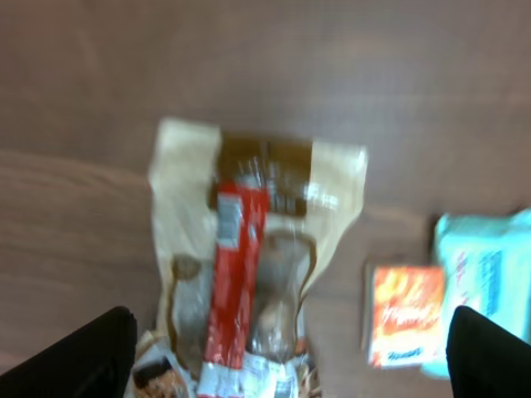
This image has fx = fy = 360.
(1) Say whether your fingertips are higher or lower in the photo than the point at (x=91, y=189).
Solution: lower
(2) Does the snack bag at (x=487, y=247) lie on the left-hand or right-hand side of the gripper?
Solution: right
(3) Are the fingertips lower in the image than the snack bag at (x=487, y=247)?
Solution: yes
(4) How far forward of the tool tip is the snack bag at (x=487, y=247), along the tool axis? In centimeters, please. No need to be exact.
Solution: 15 cm
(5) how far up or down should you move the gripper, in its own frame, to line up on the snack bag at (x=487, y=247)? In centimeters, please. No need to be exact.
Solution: 7 cm down
